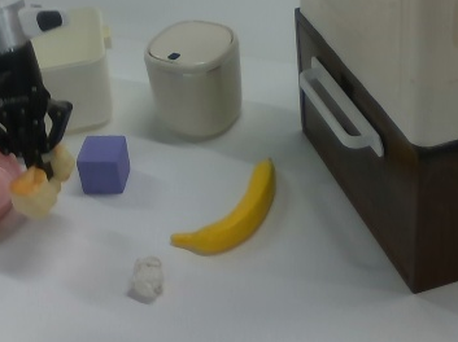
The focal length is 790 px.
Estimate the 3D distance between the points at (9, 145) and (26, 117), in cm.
5.9
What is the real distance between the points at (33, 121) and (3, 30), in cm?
12.5
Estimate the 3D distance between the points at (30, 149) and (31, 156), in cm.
0.9
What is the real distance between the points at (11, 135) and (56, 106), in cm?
7.0
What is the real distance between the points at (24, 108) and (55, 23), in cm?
10.9
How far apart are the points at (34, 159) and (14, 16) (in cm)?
19.6
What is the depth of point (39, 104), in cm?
95.9
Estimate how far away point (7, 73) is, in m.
0.929
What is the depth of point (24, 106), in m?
0.959
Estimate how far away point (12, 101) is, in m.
0.967
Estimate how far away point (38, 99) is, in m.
0.957
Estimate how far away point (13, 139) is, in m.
0.979
